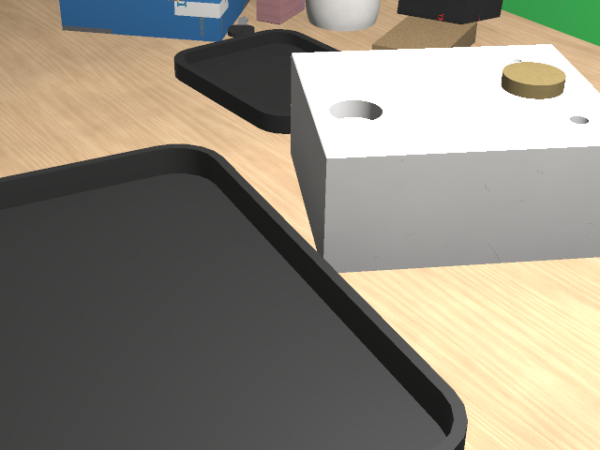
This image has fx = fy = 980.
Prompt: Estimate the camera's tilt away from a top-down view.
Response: 59°.

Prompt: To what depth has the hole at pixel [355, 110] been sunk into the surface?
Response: 1 centimetre.

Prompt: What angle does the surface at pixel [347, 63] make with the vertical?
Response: 90°.

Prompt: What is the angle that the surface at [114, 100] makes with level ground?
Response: 0°.

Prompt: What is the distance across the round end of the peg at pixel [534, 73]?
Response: 3 centimetres.

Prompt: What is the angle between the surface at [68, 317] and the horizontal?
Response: 0°.

